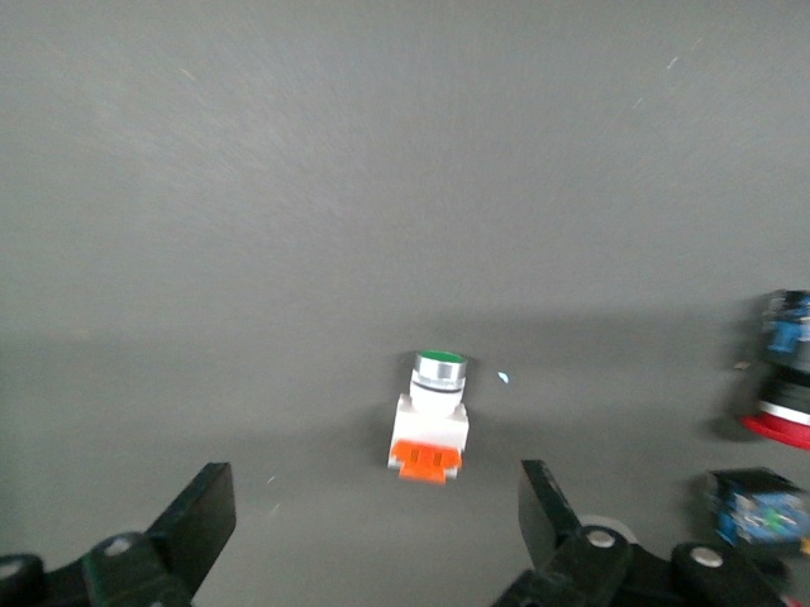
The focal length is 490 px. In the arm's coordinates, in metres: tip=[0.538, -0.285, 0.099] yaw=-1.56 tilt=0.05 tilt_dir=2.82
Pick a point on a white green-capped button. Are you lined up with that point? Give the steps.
White green-capped button: at (430, 417)
Spot straight below the gripper: (392, 398)
Error right in the image ≈ 0.020 m
Error up in the image ≈ -0.003 m
Image right, in the arm's axes = (cos(yaw), sin(yaw)) = (cos(-1.56), sin(-1.56)) = (0.011, -1.000)
Image up, in the arm's axes = (-sin(yaw), cos(yaw)) = (1.000, 0.011)
Move = error right * image right + error up * image up = 0.020 * (0.011, -1.000) + (-0.003) * (1.000, 0.011) = (-0.003, -0.020) m
Target = tip + move = (0.538, -0.285) + (-0.003, -0.020) = (0.535, -0.305) m
Length of the move = sqrt((-0.003)^2 + (-0.020)^2) = 0.02022 m
Lined up (within 0.02 m)? 0.02022 >= 0.02, so no
